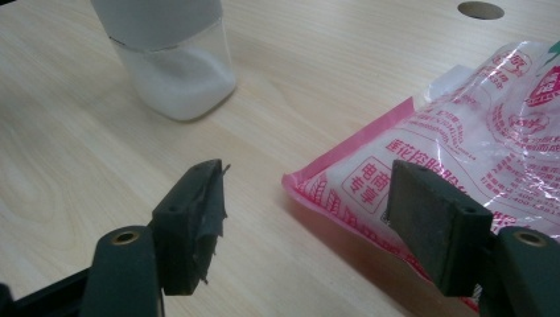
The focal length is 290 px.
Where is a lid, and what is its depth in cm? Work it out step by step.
Location: (148, 24)
Edges: (103, 25), (210, 25)
Span in pixels = 210 - 103 = 107 px
Real span ≈ 6.8 cm
Depth = focal length * real span / span in pixels = 290 * 6.8 / 107 = 18.4 cm
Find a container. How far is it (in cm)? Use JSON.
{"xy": [165, 33], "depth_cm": 18.0}
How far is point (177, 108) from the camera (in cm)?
22.5
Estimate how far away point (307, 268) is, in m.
0.158
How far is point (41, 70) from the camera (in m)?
0.302
